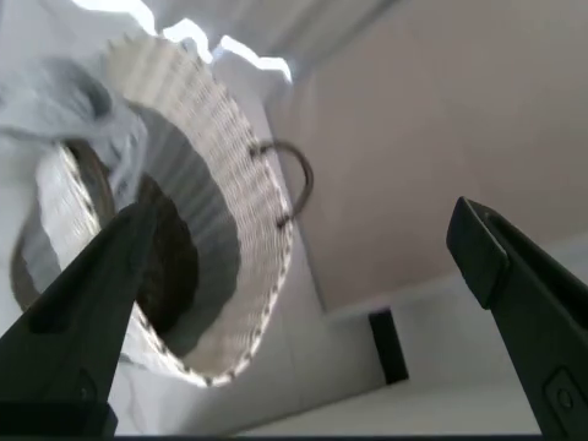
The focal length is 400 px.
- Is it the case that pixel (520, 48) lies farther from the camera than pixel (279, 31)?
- nope
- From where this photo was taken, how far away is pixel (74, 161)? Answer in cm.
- 42.9 cm
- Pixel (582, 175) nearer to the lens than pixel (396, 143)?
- yep
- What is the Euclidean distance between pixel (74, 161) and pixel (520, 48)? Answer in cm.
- 99.9 cm
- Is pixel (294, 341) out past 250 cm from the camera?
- nope
